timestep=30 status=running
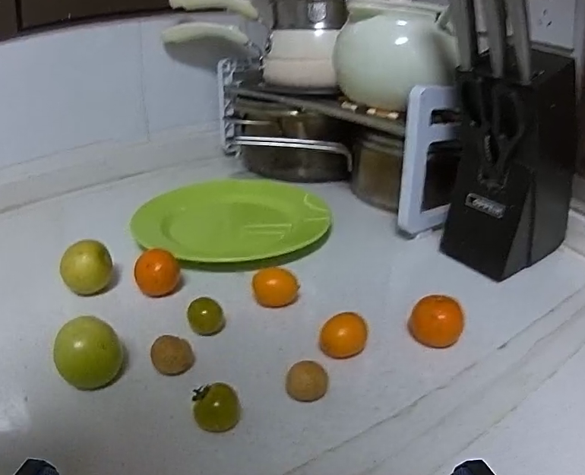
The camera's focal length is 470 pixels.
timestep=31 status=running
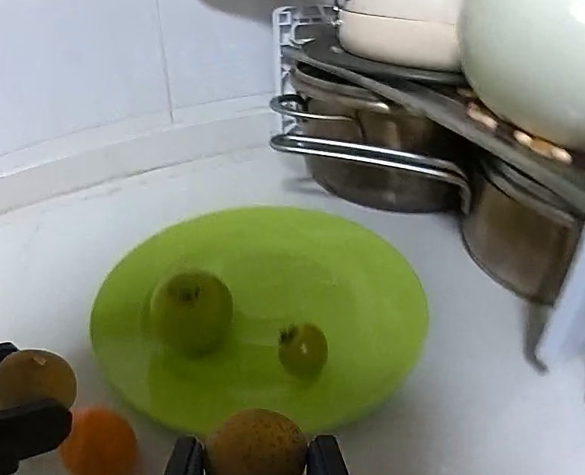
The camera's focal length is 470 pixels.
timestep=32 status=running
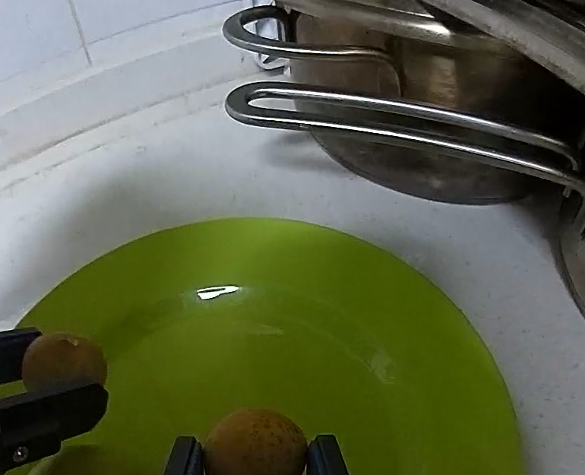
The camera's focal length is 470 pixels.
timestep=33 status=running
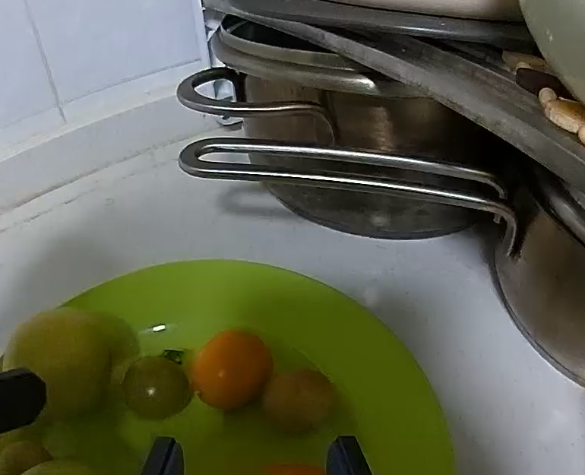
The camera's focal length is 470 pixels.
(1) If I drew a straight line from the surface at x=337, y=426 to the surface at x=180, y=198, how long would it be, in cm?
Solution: 20.5
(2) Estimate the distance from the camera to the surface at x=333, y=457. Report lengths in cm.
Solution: 10.3
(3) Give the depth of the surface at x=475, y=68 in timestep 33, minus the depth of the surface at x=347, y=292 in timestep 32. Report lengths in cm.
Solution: -3.2
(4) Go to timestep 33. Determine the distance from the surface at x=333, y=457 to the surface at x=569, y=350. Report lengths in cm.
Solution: 15.6
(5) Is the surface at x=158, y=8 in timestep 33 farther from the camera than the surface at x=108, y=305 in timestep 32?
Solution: yes
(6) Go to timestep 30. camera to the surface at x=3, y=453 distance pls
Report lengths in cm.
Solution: 23.3
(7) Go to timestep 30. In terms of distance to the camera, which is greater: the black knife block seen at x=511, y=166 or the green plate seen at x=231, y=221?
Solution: green plate
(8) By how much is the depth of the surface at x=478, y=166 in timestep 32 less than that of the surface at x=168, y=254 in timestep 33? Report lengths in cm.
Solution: 5.1
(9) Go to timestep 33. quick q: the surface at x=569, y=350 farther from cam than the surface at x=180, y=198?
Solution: no
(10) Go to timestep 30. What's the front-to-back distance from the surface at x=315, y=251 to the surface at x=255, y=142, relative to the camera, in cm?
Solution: 12.5
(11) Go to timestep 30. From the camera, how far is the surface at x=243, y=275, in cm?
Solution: 43.4
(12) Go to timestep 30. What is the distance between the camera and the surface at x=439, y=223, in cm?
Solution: 53.5
